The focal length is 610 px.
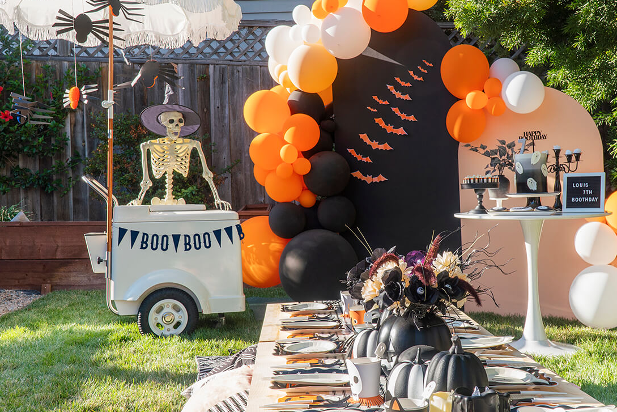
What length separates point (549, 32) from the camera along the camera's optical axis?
459 centimetres

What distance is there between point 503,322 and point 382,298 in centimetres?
287

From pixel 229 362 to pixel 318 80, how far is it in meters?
2.26

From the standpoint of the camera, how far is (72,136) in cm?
653

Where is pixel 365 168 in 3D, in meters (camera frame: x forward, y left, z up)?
(4.50, -0.42, 0.28)

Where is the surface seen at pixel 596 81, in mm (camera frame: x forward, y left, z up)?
(4181, -2057, 888)

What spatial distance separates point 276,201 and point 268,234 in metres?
0.27

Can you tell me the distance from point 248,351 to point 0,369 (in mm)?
1700

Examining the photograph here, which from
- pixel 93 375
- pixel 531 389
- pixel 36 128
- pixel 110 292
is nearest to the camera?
pixel 531 389

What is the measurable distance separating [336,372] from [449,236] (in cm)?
298

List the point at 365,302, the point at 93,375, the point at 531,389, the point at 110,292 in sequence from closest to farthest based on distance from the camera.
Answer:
the point at 531,389, the point at 365,302, the point at 93,375, the point at 110,292

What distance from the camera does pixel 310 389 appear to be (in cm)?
161

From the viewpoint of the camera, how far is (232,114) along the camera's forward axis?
257 inches

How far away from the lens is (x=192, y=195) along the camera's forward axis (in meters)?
6.43

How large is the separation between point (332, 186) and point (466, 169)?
3.47 feet

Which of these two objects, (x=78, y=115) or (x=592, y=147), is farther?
(x=78, y=115)

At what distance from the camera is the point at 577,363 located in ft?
10.9

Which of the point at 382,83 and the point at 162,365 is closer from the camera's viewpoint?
the point at 162,365

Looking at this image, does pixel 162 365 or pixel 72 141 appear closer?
pixel 162 365

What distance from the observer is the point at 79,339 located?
4102 mm

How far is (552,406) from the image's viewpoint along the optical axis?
1416 millimetres

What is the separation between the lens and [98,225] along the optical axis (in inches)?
222

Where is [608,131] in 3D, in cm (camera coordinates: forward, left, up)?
(536, -273, 68)
